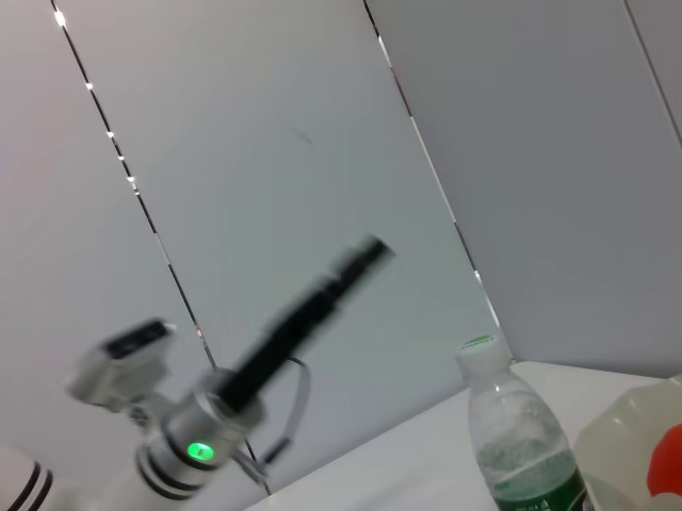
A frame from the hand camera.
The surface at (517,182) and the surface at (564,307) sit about 169 mm from each other.
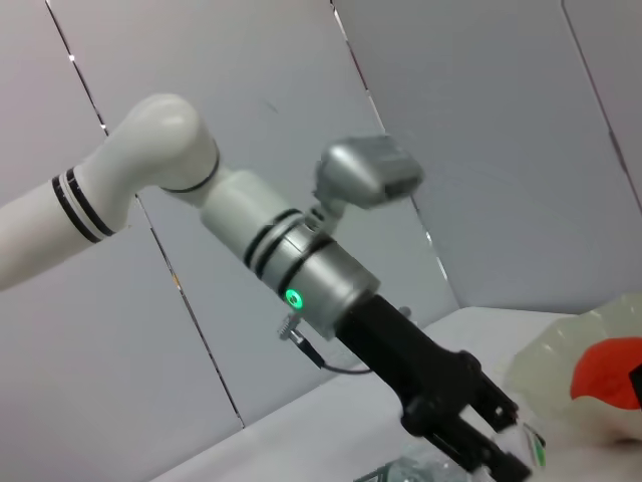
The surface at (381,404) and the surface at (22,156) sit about 560 mm from each other.
